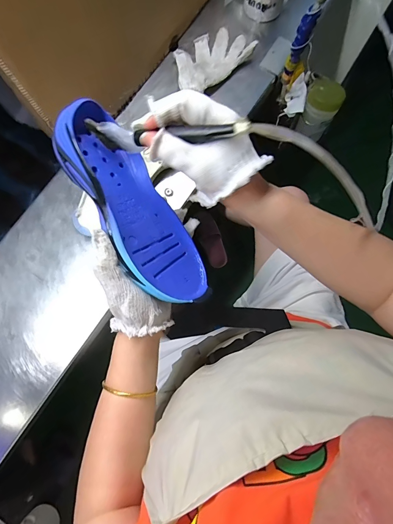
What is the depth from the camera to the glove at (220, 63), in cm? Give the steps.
Edge pixels: (178, 85), (258, 41)
Actual span across the line of sight ≈ 18.3 cm
Apparent span = √((258 - 178)² + (85 - 41)²) = 91 px
Focal length ≈ 300 px
Depth = focal length · actual span / apparent span = 300 · 18.3 / 91 = 60.3 cm
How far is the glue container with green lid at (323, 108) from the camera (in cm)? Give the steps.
Edge pixels: (333, 80), (303, 134)
Actual span across the line of sight ≈ 14.5 cm
Apparent span = √((333 - 303)² + (134 - 80)²) = 62 px
Depth = focal length · actual span / apparent span = 300 · 14.5 / 62 = 70.2 cm
